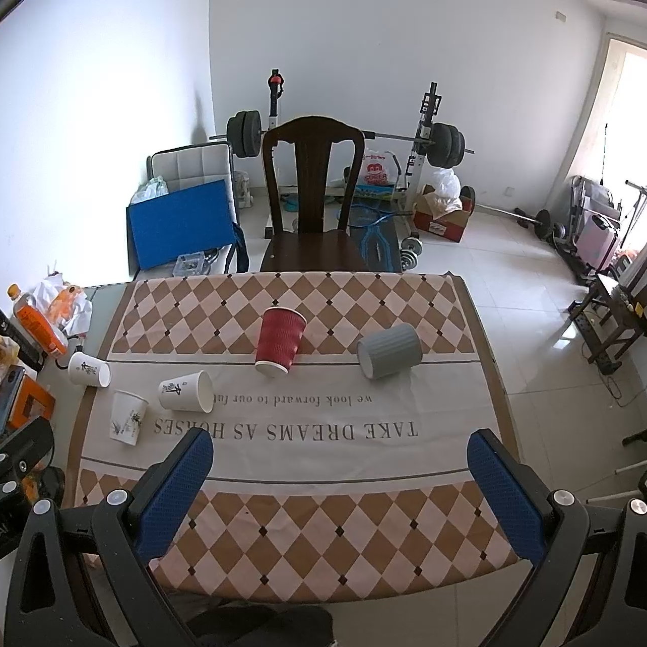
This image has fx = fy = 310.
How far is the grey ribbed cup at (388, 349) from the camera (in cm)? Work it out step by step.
Real span ≈ 8.5 cm
Edges: (382, 330), (397, 373)
Span in the image = √((397 − 382)² + (373 − 330)²) = 46 px
Distance = focal length × real span / span in the image = 310 × 8.5 / 46 = 57.3 cm
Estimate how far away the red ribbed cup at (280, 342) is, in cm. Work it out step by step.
Real span ≈ 7.7 cm
Edges: (258, 338), (298, 346)
Span in the image = √((298 − 258)² + (346 − 338)²) = 41 px
Distance = focal length × real span / span in the image = 310 × 7.7 / 41 = 58.2 cm
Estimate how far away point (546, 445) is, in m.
1.242
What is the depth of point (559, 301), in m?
1.891
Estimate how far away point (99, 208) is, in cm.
79.4
